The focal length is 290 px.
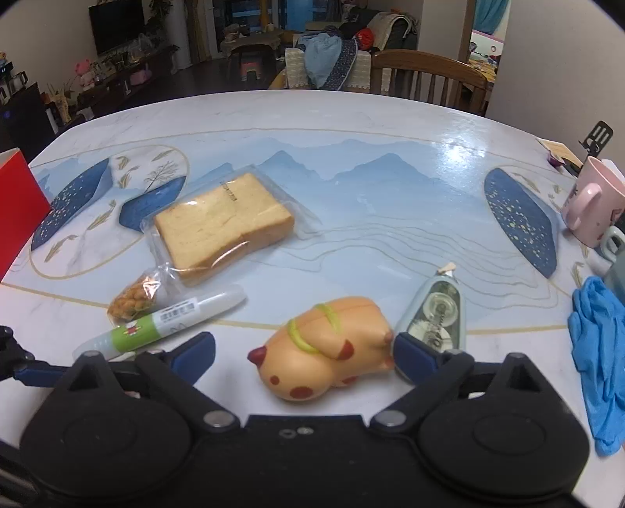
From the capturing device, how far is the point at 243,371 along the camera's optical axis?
174 mm

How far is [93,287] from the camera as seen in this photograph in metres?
0.212

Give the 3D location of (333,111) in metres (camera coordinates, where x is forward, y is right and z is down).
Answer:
(0.410, 0.042, -0.244)

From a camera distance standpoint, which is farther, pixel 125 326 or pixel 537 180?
pixel 537 180

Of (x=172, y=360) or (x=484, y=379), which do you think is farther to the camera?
(x=172, y=360)

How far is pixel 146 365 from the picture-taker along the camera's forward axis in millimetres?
80

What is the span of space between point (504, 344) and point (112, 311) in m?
0.301

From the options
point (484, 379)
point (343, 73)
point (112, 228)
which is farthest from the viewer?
point (343, 73)

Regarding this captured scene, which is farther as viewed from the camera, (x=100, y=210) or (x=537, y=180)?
(x=537, y=180)

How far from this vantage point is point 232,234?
21.4 cm

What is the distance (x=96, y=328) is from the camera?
0.187 meters

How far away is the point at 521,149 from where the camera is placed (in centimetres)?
38.4

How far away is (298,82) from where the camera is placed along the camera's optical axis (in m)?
1.578

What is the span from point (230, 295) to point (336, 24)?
4.577 m

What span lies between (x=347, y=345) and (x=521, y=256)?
0.222 meters

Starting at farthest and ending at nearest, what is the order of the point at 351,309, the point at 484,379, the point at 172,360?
the point at 351,309
the point at 172,360
the point at 484,379

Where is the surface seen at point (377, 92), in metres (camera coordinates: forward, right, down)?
(0.855, 0.245, -0.605)

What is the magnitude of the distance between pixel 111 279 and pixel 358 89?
6.041ft

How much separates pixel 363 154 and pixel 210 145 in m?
0.199

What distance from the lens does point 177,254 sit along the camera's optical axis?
20.4 centimetres

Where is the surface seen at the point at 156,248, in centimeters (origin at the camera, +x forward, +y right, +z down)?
(23.8, -13.7, -1.7)

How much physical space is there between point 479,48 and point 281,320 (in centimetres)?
537.5

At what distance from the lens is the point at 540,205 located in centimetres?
28.5
